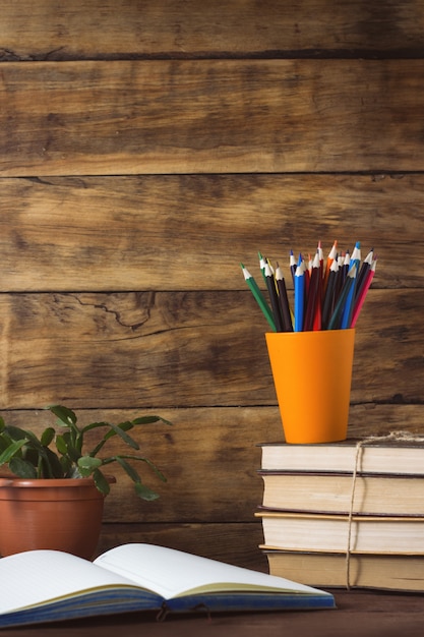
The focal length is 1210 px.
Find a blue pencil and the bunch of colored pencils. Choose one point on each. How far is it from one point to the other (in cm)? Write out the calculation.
Blue pencil: at (299, 296), depth ≈ 117.0 cm
Bunch of colored pencils: at (315, 290), depth ≈ 117.7 cm
Gap in the image plane ≈ 1.7 cm
Depth gap = 117.7 − 117.0 = 0.7 cm
Straight-line distance = √(gap in the image plane² + depth gap²) = √(1.7² + 0.7²) = 1.8 cm
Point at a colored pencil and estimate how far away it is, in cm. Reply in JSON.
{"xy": [312, 294], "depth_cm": 117.8}
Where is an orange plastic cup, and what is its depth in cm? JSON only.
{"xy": [312, 383], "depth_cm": 117.7}
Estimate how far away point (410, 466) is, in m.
1.08
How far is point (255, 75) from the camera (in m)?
1.37
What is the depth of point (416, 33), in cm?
136.6
